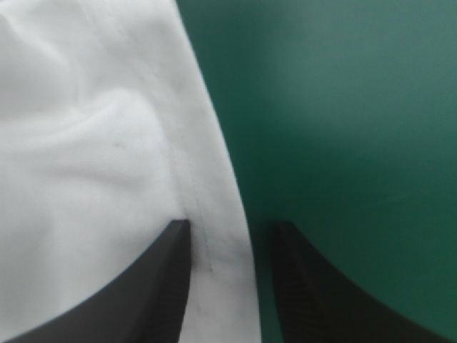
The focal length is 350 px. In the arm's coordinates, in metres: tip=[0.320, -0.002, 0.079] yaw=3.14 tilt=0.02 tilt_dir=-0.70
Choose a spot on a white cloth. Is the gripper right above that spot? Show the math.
White cloth: at (113, 151)
Spot straight below the gripper: (231, 247)
Error right in the picture ~ -0.037 m
Error up in the picture ~ 0.035 m
Picture right, in the arm's axes = (cos(yaw), sin(yaw)) = (cos(3.14), sin(3.14)) = (-1.000, 0.002)
Picture up, in the arm's axes = (-sin(yaw), cos(yaw)) = (-0.002, -1.000)
Move = error right * picture right + error up * picture up = -0.037 * (-1.000, 0.002) + 0.035 * (-0.002, -1.000) = (0.037, -0.035) m
Target = tip + move = (0.320, -0.002) + (0.037, -0.035) = (0.357, -0.037) m
Length of the move = sqrt(0.037**2 + (-0.035)**2) = 0.051 m
Lined up (within 0.02 m)? 0.051 >= 0.02, so no
